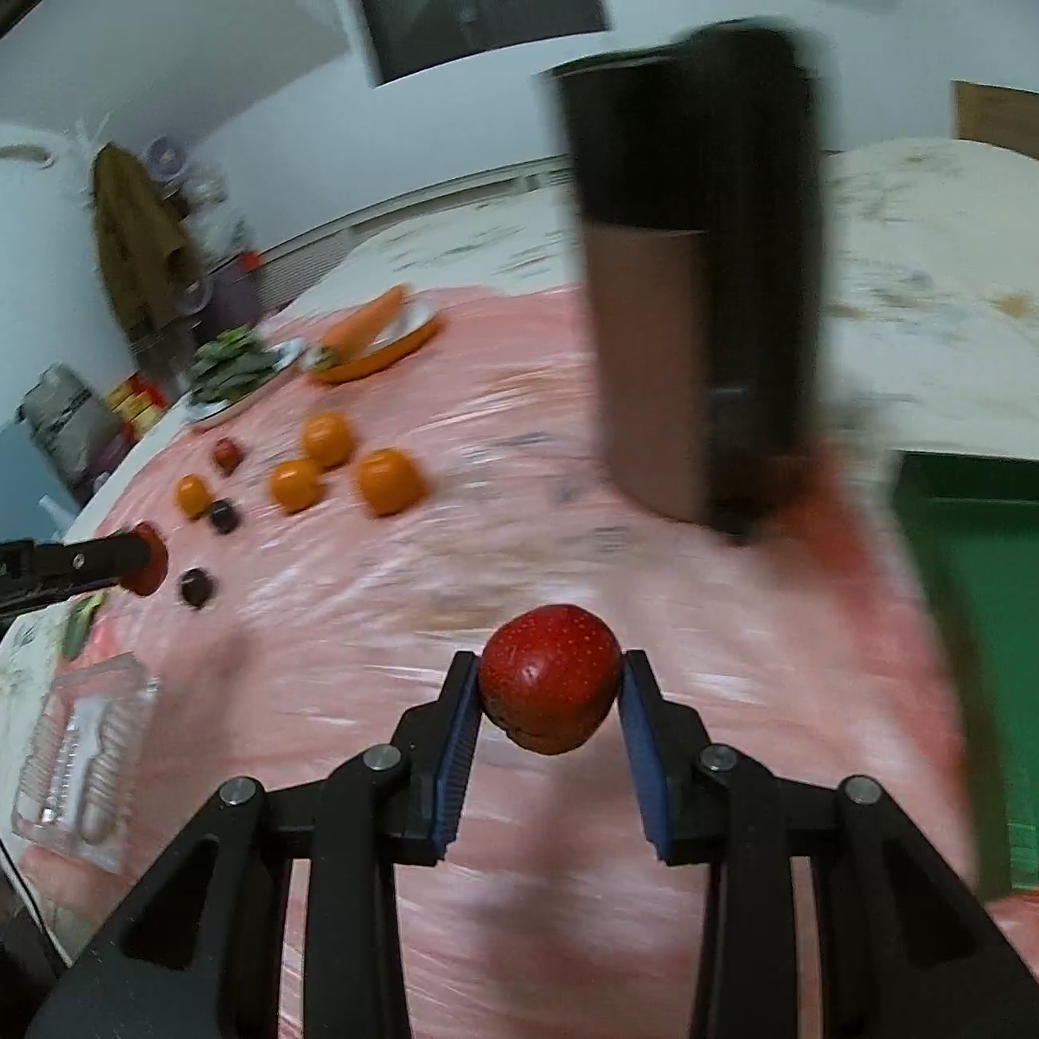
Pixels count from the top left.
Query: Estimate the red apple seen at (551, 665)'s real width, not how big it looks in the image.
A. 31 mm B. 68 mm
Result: A
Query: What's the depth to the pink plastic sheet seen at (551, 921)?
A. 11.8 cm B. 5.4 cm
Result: A
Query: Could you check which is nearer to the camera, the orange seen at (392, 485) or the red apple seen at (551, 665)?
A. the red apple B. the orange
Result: A
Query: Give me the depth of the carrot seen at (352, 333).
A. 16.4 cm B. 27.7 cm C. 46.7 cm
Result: C
